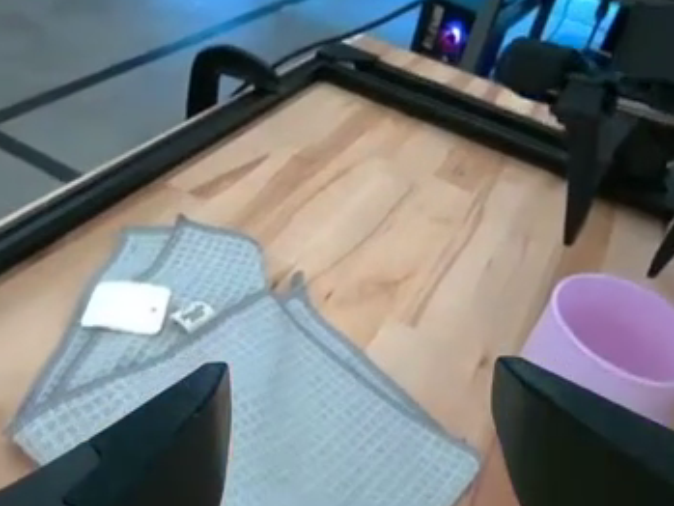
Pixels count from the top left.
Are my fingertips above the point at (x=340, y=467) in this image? Yes.
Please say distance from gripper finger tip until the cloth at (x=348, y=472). The gap is 24.7 cm.
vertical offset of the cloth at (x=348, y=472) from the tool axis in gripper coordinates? Move the gripper 15.9 cm down.
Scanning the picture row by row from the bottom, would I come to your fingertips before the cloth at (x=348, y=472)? No.
